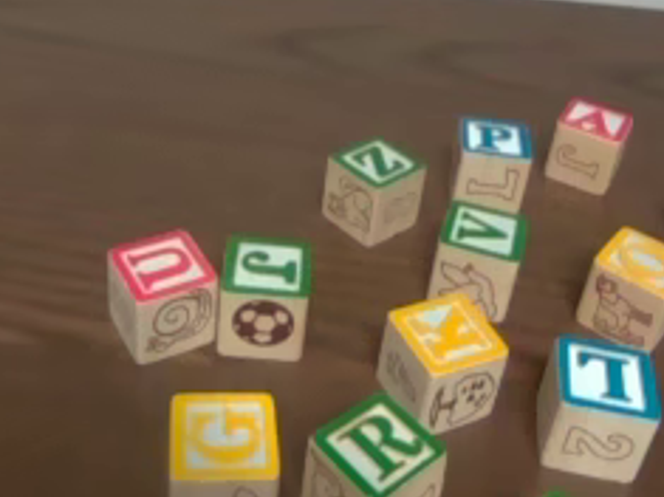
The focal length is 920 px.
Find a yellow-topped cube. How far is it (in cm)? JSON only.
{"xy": [221, 436], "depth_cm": 25.8}
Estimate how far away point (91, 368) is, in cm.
31.6
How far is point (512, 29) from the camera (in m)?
0.57
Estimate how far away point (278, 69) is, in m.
0.51
